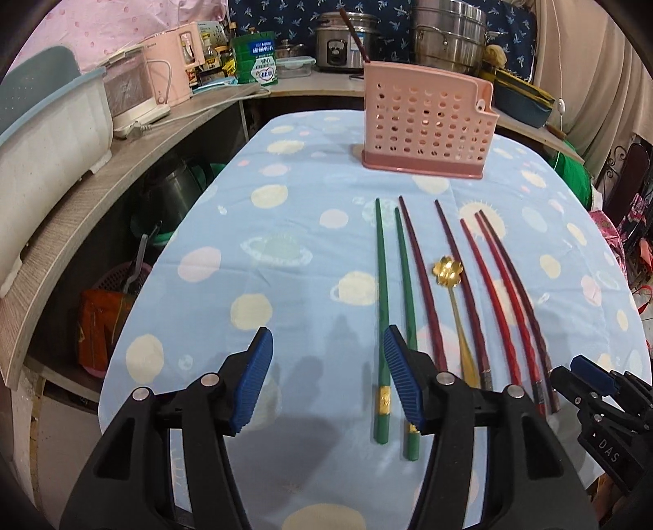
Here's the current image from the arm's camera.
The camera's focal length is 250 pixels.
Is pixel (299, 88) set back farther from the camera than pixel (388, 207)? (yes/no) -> yes
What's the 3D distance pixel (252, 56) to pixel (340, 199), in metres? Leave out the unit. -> 0.594
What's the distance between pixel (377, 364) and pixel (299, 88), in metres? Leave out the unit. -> 0.672
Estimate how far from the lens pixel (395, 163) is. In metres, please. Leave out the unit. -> 0.312
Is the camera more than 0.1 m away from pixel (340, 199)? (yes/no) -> yes
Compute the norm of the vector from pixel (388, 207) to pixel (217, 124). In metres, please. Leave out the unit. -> 0.594
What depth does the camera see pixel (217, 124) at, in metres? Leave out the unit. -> 0.583
